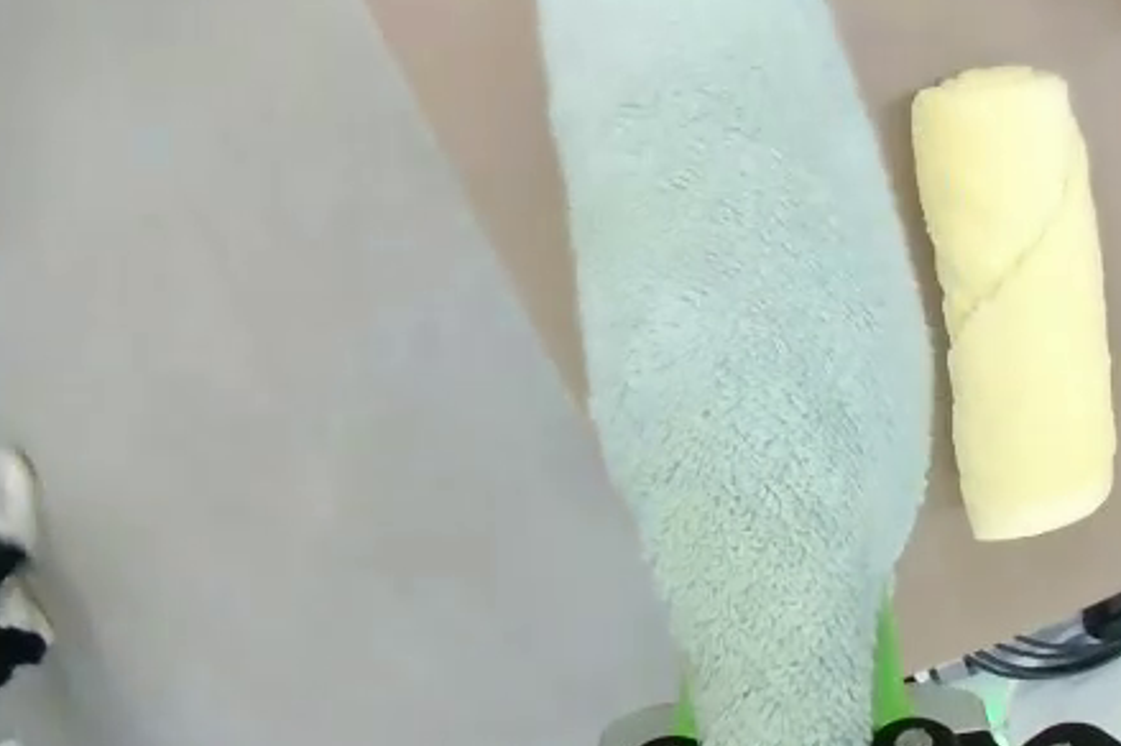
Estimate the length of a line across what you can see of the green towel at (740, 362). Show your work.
Physical size ~ 5.6 cm
Edge pixels: (591, 401), (923, 316)
Size in pixels = sqrt((923 - 591)**2 + (401 - 316)**2) = 343 px
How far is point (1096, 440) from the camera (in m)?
0.423
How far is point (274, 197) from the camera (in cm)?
143.9
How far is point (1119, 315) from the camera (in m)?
0.463
